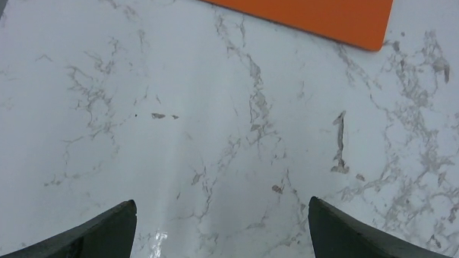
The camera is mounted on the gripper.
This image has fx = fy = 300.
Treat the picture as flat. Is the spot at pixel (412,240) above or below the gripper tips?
below
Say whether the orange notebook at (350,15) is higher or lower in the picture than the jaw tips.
higher
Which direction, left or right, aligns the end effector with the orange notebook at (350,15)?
right
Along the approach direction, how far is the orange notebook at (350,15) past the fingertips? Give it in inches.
9.2in
